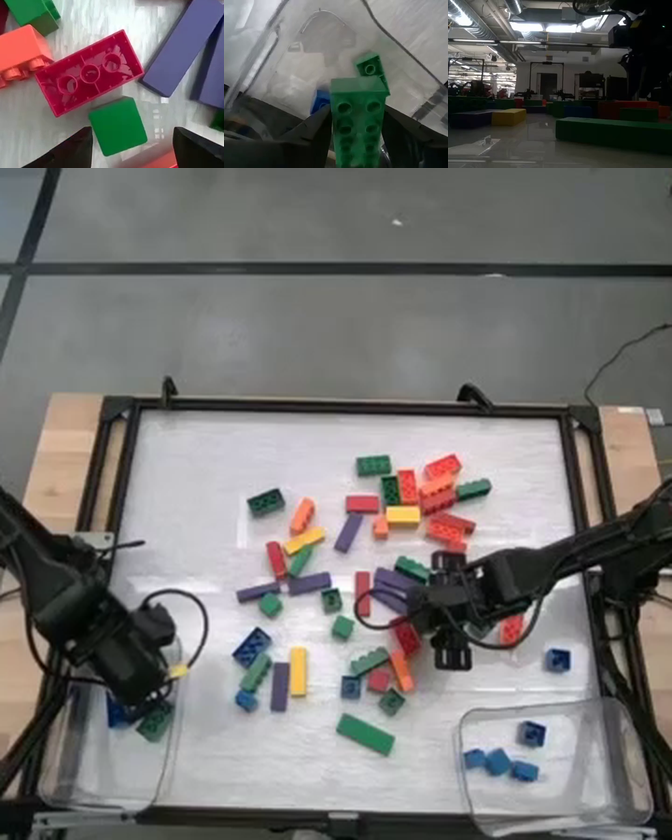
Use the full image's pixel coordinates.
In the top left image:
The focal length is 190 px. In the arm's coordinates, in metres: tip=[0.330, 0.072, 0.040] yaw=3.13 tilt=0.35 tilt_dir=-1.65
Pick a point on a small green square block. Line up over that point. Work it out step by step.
Small green square block: pixel (118, 126)
Spot straight below the gripper: (129, 133)
Gap right in the image ≈ -0.007 m
Gap up in the image ≈ 0.005 m
Image right, in the arm's axes = (cos(yaw), sin(yaw)) = (cos(3.13), sin(3.13)) = (-1.000, 0.012)
Image up, in the arm's axes = (-sin(yaw), cos(yaw)) = (-0.012, -1.000)
Move = gap right · image right + gap up · image up = -0.007 · (-1.000, 0.012) + 0.005 · (-0.012, -1.000) = (0.007, -0.005) m
Target = tip + move = (0.330, 0.072) + (0.007, -0.005) = (0.337, 0.067) m
Length of the move = √(0.007² + (-0.005)²) = 0.009 m
Lined up already (within 0.02 m)? 0.009 < 0.02, so yes
